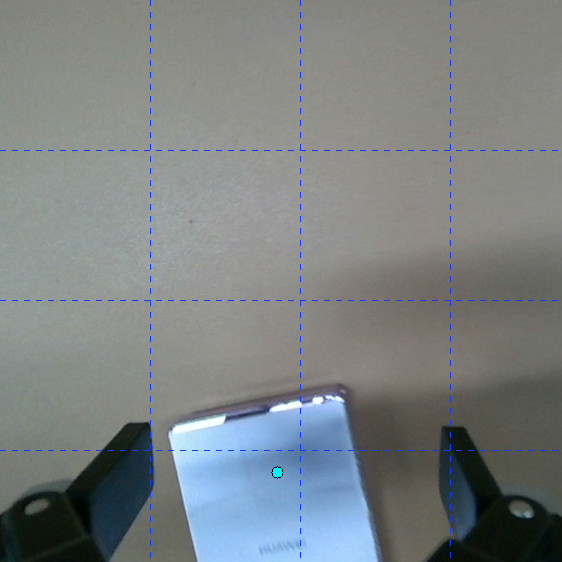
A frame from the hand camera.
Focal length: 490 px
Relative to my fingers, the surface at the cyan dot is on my left.
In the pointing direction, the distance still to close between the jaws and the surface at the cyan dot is 3.6 centimeters.
